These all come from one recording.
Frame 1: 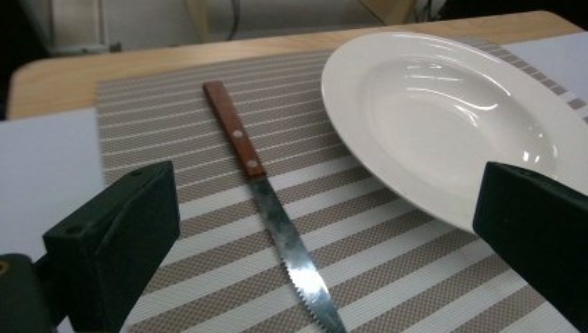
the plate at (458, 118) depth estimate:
26 cm.
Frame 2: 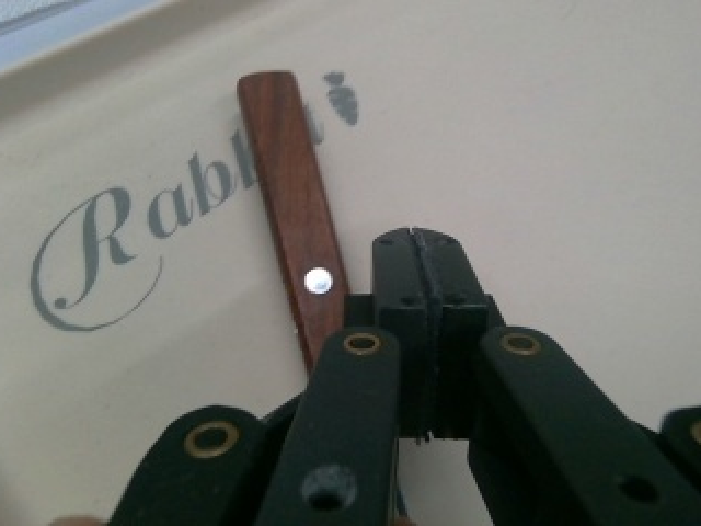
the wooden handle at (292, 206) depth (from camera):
12 cm.
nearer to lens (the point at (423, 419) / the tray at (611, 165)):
The point at (423, 419).
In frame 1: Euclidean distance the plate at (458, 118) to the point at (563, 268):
22 cm.
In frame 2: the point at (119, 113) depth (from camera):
13 cm.
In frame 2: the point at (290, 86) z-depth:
13 cm.
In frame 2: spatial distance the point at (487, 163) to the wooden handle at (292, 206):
6 cm.
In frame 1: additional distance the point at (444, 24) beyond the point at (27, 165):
27 cm.
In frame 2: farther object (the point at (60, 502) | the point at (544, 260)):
The point at (544, 260).
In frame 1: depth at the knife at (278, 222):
18 cm.
